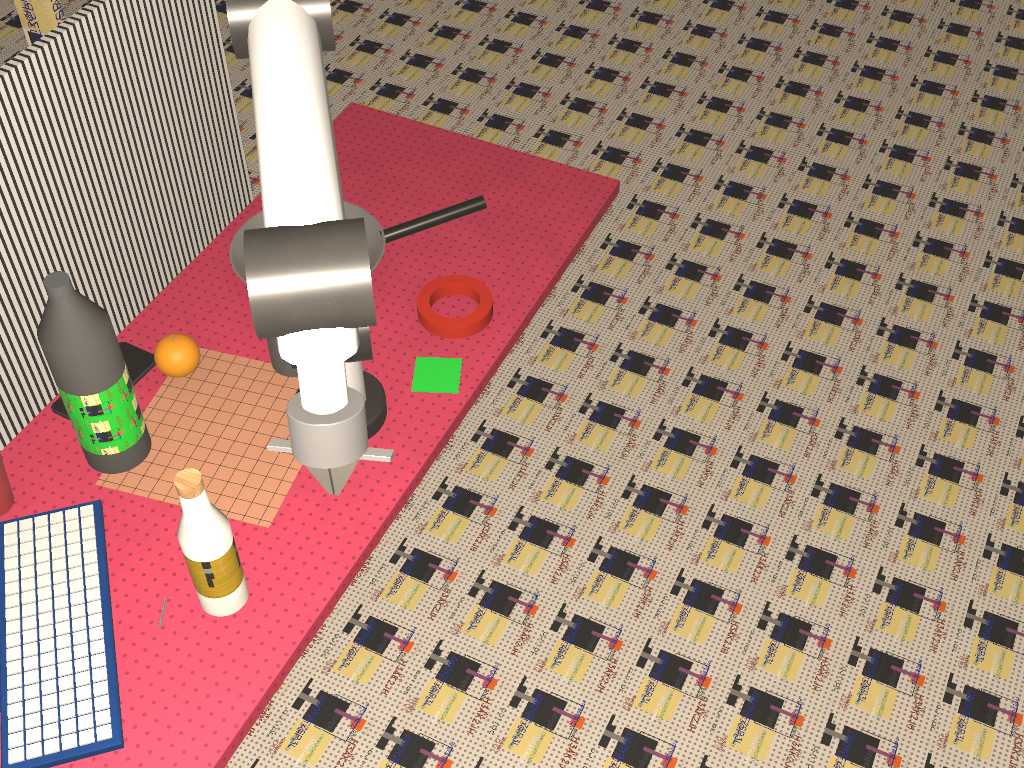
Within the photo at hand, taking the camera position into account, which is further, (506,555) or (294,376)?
(506,555)

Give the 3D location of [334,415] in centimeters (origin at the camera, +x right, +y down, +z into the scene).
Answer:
(-16.5, 2.9, 113.6)

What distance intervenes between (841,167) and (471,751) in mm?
2007

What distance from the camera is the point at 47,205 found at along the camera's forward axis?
2.013 meters

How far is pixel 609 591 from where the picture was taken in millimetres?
2469

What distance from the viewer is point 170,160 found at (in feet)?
7.454

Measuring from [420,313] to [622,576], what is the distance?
0.911 meters

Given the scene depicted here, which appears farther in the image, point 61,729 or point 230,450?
point 230,450

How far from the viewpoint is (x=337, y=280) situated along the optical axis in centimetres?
104.2

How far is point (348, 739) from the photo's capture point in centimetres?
225.1

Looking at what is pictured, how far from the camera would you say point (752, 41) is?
3.866 metres

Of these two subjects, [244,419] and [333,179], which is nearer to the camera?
[333,179]

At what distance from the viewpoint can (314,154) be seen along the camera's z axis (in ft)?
3.698

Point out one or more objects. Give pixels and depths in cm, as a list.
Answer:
- keyboard (57, 640): 145.1 cm
- tile (437, 375): 176.4 cm

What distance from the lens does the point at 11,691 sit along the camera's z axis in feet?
4.610

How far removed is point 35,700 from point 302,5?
0.831 m

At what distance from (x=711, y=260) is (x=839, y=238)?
0.356m

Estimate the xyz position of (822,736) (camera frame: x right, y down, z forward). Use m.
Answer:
(0.572, 0.649, 2.254)
